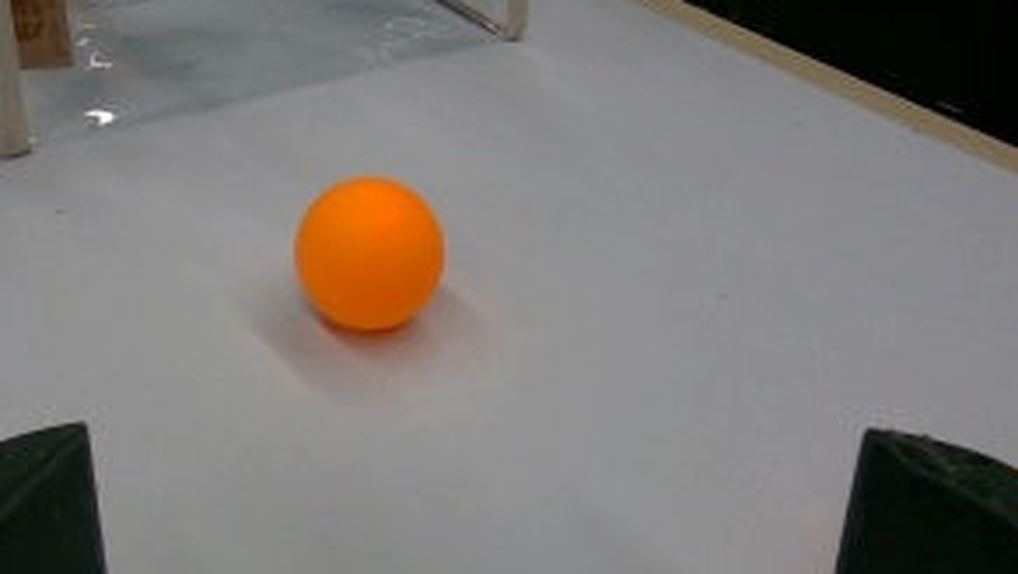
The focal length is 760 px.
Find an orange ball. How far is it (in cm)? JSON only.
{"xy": [365, 246], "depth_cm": 18.9}
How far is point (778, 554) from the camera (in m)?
0.178
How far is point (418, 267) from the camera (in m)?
0.195
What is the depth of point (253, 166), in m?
0.269
